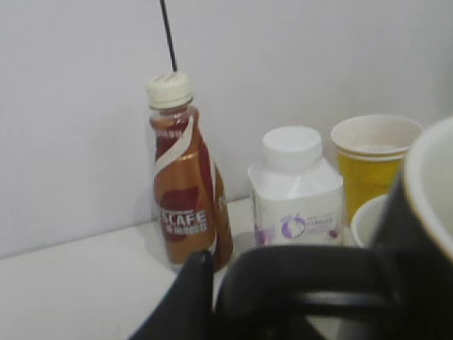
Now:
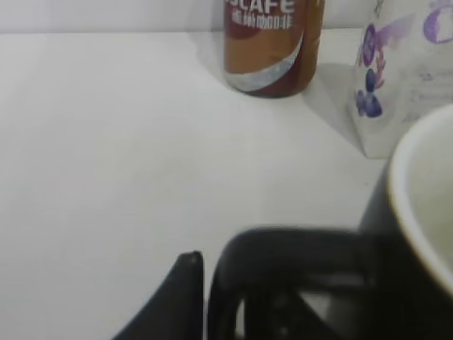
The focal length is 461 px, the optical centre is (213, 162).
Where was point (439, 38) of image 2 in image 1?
[293, 235]
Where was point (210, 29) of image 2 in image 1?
[152, 220]
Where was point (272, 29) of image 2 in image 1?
[194, 233]
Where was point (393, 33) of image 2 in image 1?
[267, 236]
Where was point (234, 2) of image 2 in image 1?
[166, 220]
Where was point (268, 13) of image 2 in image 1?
[189, 225]
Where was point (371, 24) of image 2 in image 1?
[256, 225]
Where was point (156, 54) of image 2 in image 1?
[115, 253]
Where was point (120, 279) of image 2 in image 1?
out of view
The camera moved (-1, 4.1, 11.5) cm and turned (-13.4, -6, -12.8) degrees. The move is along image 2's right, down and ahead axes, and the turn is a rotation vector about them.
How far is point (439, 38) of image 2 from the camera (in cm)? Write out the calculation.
Same point in image 1: (293, 235)
Lens distortion: small
Corrected for the turn = (293, 235) rotated by (13.4, 6, 12.8) degrees = (336, 149)
Parallax in y = 149 - 38 = 111 px
Pixels from centre = 149 - 162 = -13 px
Depth = (focal length · move down - pixels from centre · move ahead) / parallax = (461 · 4.1 - (-13) · 11.5) / 111 = (1890.1 - (-149.5)) / 111 = 2039.6 / 111 = 18.4 cm
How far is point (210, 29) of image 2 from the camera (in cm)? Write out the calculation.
Same point in image 1: (152, 220)
Lens distortion: small
Corrected for the turn = (152, 220) rotated by (13.4, 6, 12.8) degrees = (201, 103)
Parallax in y = 103 - 29 = 74 px
Pixels from centre = 103 - 162 = -59 px
Depth = (focal length · move down - pixels from centre · move ahead) / parallax = (461 · 4.1 - (-59) · 11.5) / 74 = (1890.1 - (-678.5)) / 74 = 2568.6 / 74 = 34.7 cm
